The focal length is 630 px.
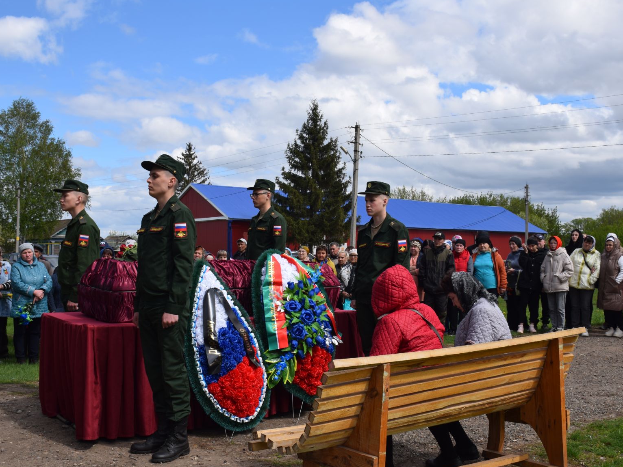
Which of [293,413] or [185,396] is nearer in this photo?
[185,396]

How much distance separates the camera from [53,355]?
5795 millimetres

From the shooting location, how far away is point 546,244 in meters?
12.7

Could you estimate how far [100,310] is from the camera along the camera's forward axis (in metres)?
5.35

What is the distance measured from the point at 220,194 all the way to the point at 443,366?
37720mm

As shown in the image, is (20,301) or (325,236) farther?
(325,236)

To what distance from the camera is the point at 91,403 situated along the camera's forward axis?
4899 mm

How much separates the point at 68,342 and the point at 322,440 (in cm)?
287

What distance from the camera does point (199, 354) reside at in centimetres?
528

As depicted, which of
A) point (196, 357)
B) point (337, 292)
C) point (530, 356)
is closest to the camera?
point (530, 356)

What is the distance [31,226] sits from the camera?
169ft

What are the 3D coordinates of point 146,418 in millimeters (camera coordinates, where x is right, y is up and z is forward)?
(-1348, -1510, 5166)

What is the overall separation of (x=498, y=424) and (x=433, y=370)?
146 cm

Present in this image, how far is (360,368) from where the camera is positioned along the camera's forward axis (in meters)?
3.26

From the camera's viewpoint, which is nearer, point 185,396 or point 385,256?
point 185,396

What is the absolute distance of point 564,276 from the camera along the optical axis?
11.3 m

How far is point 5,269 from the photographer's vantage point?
31.6ft

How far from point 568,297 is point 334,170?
30.7 meters

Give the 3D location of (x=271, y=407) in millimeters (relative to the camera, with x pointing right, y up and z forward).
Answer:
(-387, -1676, 6067)

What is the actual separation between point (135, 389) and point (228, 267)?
1373 millimetres

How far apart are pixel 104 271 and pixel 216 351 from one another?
1212mm

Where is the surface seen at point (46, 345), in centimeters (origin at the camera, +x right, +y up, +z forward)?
(-249, -105, 595)

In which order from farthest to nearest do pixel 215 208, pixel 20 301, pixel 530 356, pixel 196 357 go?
pixel 215 208
pixel 20 301
pixel 196 357
pixel 530 356
